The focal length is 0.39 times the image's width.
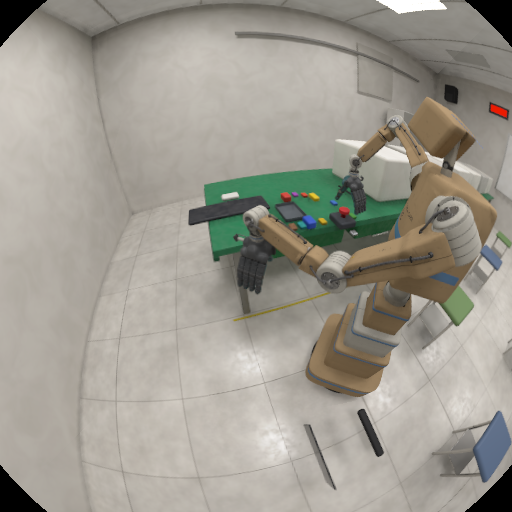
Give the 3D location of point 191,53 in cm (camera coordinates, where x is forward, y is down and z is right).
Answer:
(177.5, -307.1, -97.8)

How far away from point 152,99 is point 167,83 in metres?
0.342

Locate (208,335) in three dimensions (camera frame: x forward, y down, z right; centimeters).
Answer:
(147.5, 63.6, -38.0)

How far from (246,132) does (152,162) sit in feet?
5.480

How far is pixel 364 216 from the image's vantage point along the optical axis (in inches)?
49.84

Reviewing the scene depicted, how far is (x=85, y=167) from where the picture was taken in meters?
1.723

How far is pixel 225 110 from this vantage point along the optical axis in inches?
101.69

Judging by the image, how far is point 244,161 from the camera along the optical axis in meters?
3.259

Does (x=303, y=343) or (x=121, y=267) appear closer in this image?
(x=303, y=343)

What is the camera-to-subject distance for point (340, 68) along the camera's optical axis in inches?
90.83

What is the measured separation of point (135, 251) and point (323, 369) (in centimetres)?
256.7

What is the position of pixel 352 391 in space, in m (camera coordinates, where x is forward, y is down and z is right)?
(0.938, 0.845, 0.601)

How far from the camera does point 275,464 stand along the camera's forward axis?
72.6 cm

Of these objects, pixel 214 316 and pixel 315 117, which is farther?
pixel 315 117

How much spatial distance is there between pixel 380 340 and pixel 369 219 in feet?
2.836

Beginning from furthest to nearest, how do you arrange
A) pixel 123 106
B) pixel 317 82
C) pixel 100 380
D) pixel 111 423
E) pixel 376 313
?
pixel 317 82 > pixel 123 106 > pixel 100 380 > pixel 111 423 > pixel 376 313

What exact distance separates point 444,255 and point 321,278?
34.2 centimetres

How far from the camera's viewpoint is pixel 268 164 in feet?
11.176

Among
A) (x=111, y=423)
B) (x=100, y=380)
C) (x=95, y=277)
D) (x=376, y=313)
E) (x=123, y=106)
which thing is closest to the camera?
(x=376, y=313)

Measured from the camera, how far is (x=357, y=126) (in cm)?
319.5

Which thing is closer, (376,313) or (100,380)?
(376,313)

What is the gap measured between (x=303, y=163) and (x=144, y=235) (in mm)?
3139

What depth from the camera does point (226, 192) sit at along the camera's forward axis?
166.7 centimetres
